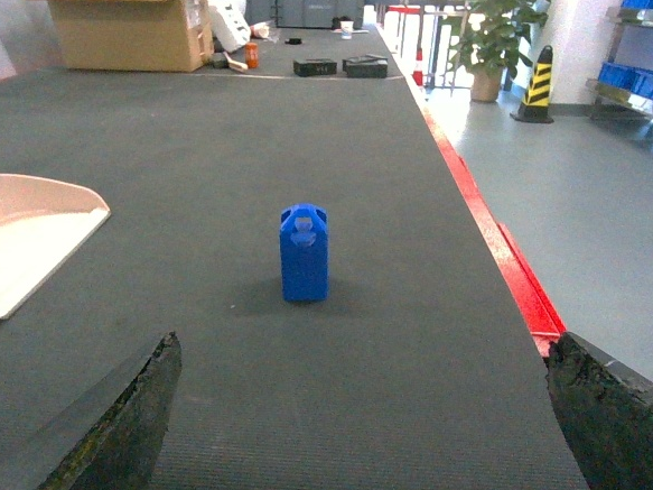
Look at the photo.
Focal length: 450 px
Q: A puck slides from the red strip seen at (544, 324) horizontally toward the right border of the image. Will it go over the image's central vertical line?
A: no
Q: After rotating the image 360 degrees, does the red strip seen at (544, 324) appear to the left of the dark conveyor belt seen at (395, 391)?
A: no
